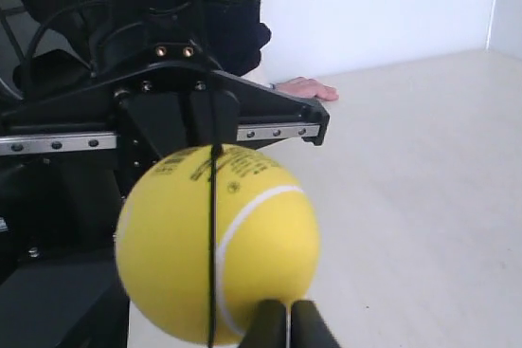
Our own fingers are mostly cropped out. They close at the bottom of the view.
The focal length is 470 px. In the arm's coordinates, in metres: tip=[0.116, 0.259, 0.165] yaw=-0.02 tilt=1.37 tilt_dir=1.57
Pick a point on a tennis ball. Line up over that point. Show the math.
Tennis ball: pixel (218, 256)
Where the gripper would land: (290, 331)
Offset right in the image: about -0.016 m
Offset up in the image: about 0.004 m
Image right, in the arm's axes = (cos(yaw), sin(yaw)) = (cos(-0.02), sin(-0.02)) = (1.000, -0.020)
Image up, in the arm's axes = (-sin(yaw), cos(yaw)) = (0.020, 1.000)
Move = offset right * image right + offset up * image up = -0.016 * (1.000, -0.020) + 0.004 * (0.020, 1.000) = (-0.016, 0.004) m
New position = tip + move = (0.116, 0.259) + (-0.016, 0.004) = (0.100, 0.263) m
Length of the move = sqrt((-0.016)^2 + 0.004^2) = 0.016 m
Already lined up (within 0.02 m)? 0.016 < 0.02, so yes
